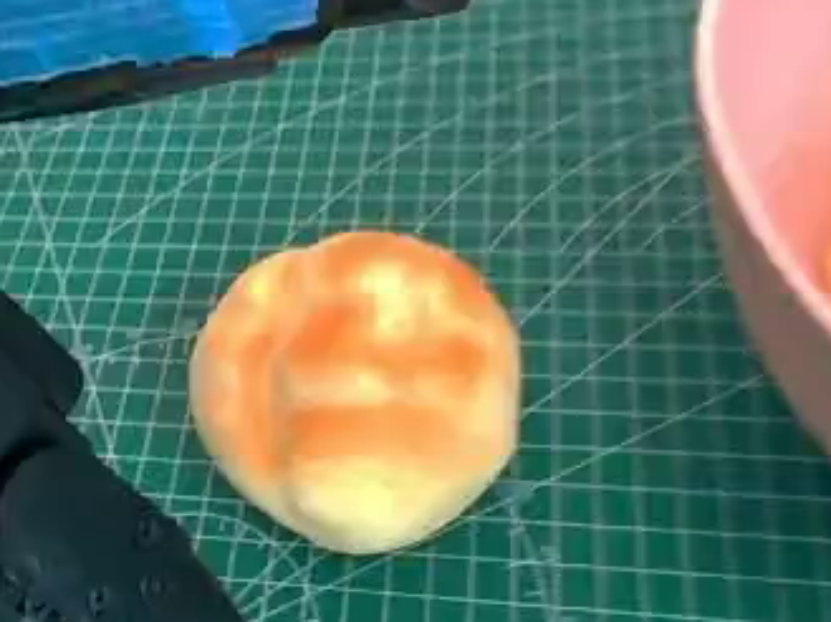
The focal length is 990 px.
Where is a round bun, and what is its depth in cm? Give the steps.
Pixel: (359, 390)
Edge pixels: (190, 393), (519, 393)
Apparent size = 519 - 190 = 329 px
Actual size ≈ 7.5 cm
Depth = focal length × actual size / apparent size = 990 × 7.5 / 329 = 22.6 cm
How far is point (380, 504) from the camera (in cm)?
20.2
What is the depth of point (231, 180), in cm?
31.7
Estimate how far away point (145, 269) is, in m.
0.30
